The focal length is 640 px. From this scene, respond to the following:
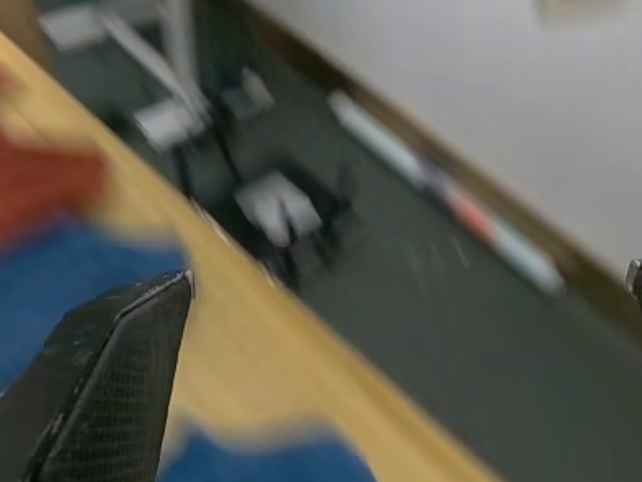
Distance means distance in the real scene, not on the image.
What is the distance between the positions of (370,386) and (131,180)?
18.4 centimetres

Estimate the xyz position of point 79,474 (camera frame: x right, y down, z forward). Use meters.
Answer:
(-0.025, 0.024, 0.067)

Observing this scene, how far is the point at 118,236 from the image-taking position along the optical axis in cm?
35.1

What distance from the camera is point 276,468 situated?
0.890 ft

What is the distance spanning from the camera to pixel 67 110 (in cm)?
41.4

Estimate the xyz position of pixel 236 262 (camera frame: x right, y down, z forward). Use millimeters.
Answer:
(-46, 11, 354)

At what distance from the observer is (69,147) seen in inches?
15.18

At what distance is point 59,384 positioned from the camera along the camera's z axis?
6.9 centimetres

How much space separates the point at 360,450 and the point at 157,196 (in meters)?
0.185

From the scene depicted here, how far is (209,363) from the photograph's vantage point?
0.312 m

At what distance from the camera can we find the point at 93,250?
0.341m

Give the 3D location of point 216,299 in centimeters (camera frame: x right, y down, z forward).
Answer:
(-5.4, 3.0, 33.7)

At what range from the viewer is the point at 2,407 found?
0.068 meters

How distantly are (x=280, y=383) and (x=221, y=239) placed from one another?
0.093 meters

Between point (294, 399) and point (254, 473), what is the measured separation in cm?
4.2

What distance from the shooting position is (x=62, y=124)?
0.404 m

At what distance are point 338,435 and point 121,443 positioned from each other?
0.701 ft

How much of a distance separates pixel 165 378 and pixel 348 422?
0.212 metres
